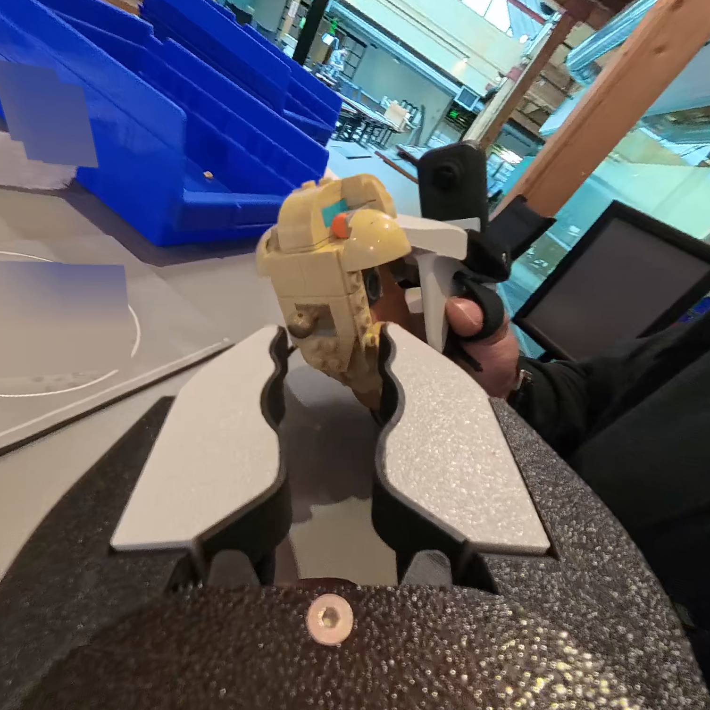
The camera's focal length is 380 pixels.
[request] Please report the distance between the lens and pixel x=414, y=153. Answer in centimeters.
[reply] about 465.6cm
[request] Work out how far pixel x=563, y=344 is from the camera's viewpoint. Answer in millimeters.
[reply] about 857mm
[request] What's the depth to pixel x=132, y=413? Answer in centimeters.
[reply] about 18.1cm
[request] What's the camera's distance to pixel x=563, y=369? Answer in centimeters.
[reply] about 37.4cm
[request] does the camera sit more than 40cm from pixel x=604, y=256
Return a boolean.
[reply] true
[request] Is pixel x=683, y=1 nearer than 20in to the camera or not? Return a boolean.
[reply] false
